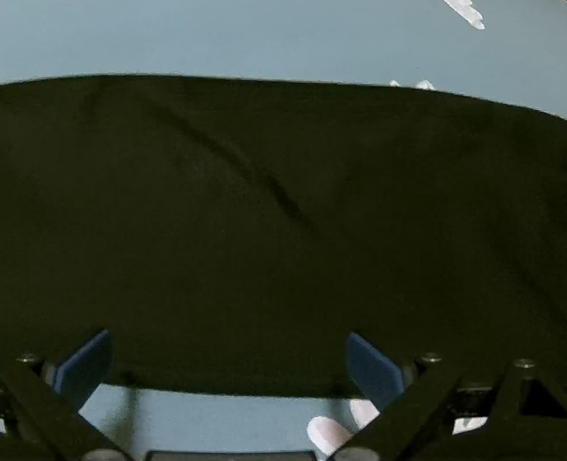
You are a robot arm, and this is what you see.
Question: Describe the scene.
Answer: A large piece of very dark, nearly black fabric lies across a blue-grey cloth with a pattern of pale petal shapes. The fabric is mostly smooth, with a diagonal crease near the middle. Two dark gripper fingers with blue pads reach in from the bottom of the view.

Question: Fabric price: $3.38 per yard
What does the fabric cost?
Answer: $3.38 per yard

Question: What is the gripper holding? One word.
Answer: Nothing

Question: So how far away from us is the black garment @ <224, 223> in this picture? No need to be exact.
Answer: 23 cm.

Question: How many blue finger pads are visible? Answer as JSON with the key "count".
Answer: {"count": 2}

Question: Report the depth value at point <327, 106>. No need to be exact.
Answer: 30 cm.

